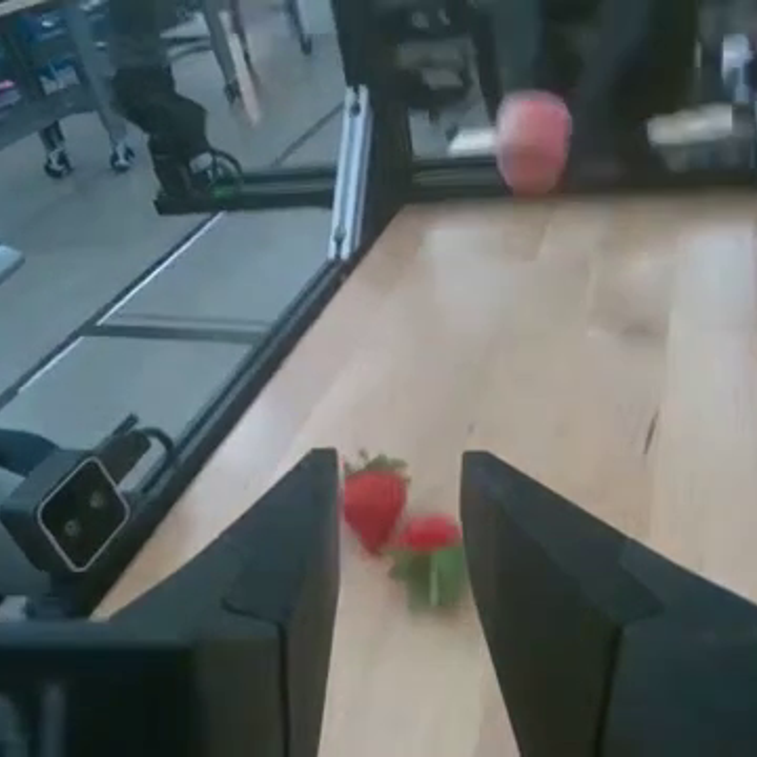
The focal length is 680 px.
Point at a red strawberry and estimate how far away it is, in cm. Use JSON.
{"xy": [375, 480], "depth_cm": 31.1}
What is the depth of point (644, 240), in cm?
49.1
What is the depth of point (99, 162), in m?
5.08
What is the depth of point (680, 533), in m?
0.29
